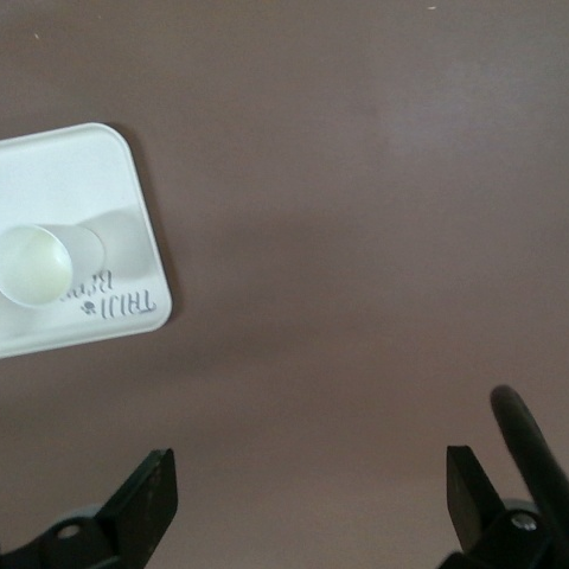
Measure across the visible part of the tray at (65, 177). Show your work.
Real span ≈ 22.5 cm
Edge pixels: (29, 135), (67, 345)
Span in pixels = √((67 - 29)² + (345 - 135)²) = 213 px
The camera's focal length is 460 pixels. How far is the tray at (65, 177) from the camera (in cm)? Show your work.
Depth = focal length × real span / span in pixels = 460 × 22.5 / 213 = 48.6 cm
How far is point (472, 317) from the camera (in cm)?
50.8
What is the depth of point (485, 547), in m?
0.094
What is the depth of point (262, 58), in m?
0.445
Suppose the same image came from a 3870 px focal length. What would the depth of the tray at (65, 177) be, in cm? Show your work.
Depth = focal length × real span / span in pixels = 3870 × 22.5 / 213 = 408.8 cm
